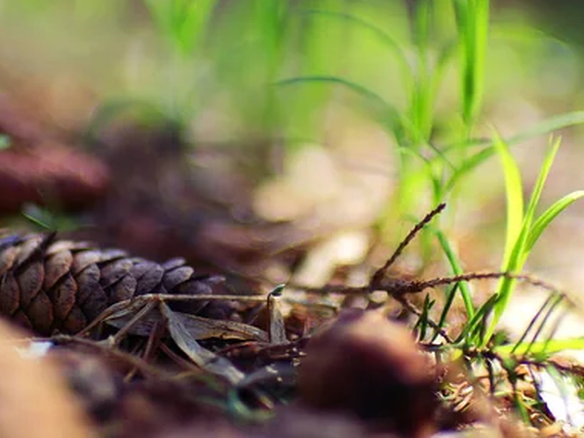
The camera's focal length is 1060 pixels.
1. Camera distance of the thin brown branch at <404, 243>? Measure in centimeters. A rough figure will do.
30 centimeters.
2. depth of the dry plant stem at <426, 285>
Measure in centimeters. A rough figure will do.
30 centimeters.
